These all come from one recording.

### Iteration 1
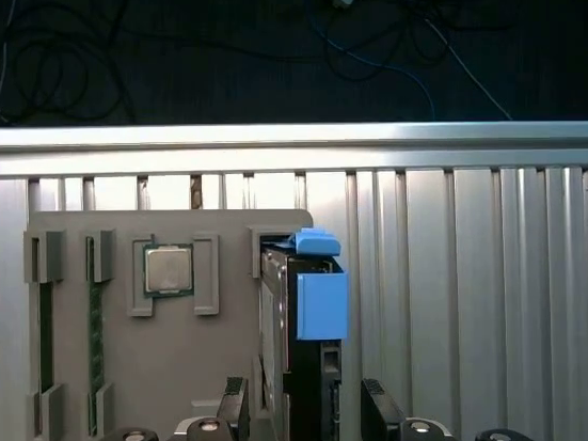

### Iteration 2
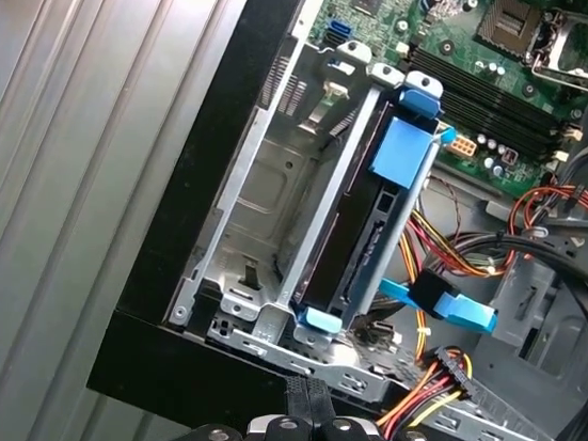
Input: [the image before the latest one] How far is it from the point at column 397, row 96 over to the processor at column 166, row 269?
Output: 105.1 centimetres
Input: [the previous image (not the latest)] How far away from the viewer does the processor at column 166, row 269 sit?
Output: 29.7 centimetres
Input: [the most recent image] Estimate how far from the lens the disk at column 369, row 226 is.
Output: 19.4 centimetres
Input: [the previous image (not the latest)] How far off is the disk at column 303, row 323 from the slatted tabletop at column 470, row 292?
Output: 22.6 centimetres
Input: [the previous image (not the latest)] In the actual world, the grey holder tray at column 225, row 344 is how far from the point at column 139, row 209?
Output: 12.0 centimetres
